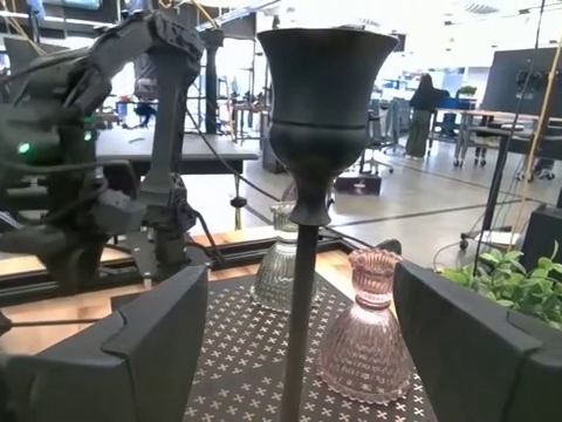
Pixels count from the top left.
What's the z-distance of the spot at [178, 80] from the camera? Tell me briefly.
Roughly 2.0ft from the viewpoint.
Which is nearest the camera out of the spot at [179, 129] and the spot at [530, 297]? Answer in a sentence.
The spot at [530, 297] is closest.
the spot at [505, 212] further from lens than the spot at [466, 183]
Nope.
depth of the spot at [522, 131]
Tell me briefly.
Roughly 8.6ft.
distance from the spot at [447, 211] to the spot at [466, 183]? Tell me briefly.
Looks like 4.6ft.
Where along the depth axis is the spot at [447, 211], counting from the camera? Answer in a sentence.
It's 13.4ft away.
